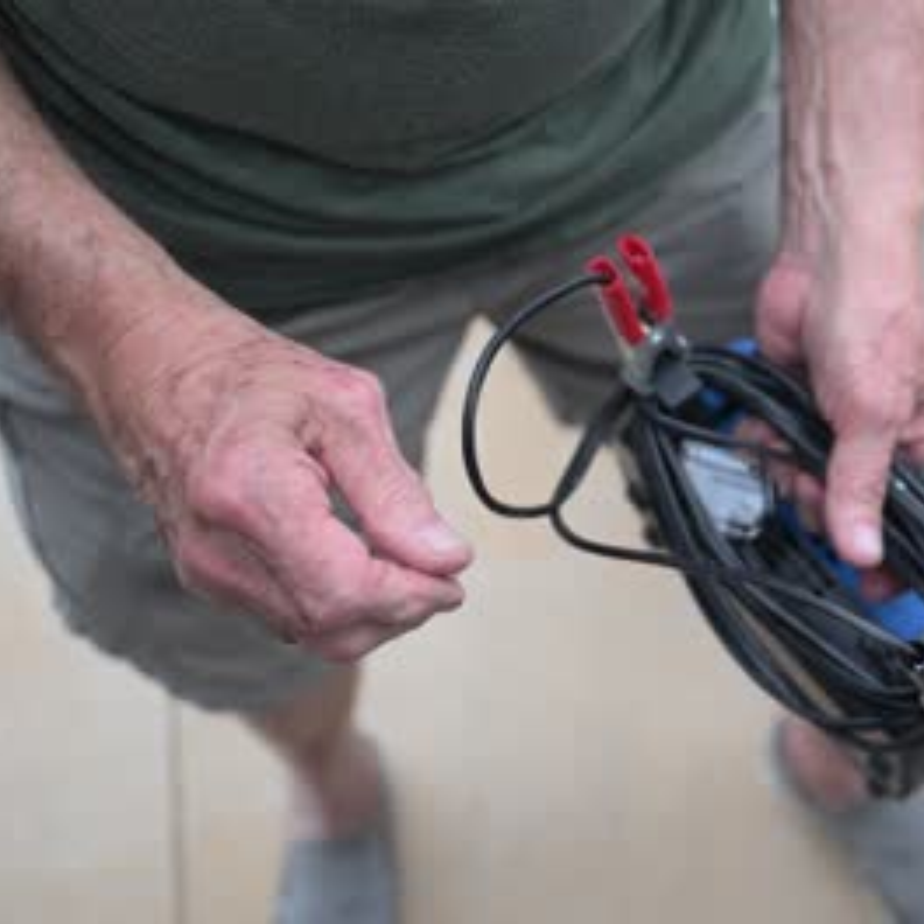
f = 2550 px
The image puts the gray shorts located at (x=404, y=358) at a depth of 1.4 m.
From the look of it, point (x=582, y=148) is 1.3 m from the camera.
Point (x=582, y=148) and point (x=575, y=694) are 0.6 m apart.
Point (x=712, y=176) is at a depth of 1.4 m.
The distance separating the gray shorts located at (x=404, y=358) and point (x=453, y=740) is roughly 0.5 m.
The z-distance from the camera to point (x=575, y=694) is 1.8 m.
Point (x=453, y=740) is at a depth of 1.8 m.
